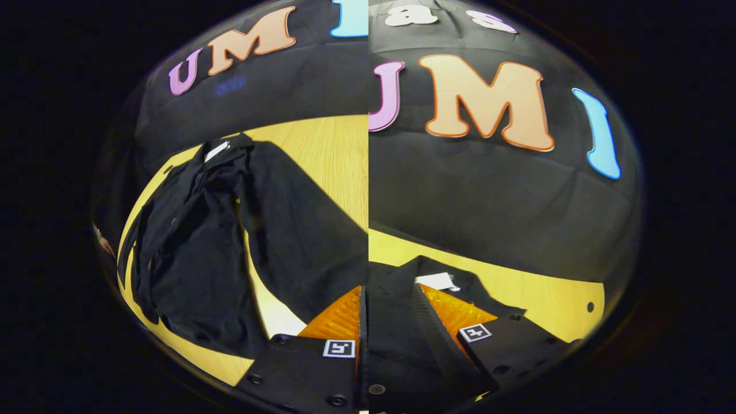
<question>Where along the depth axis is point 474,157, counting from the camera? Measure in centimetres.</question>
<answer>Around 44.1cm</answer>
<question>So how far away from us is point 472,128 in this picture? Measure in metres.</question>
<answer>Around 0.389m</answer>
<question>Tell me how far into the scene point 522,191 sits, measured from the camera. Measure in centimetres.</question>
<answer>Around 41.6cm</answer>
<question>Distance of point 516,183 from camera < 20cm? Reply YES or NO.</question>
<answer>NO</answer>
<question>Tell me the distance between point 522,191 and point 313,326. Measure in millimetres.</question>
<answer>Around 631mm</answer>
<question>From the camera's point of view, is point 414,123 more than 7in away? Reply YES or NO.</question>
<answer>YES</answer>
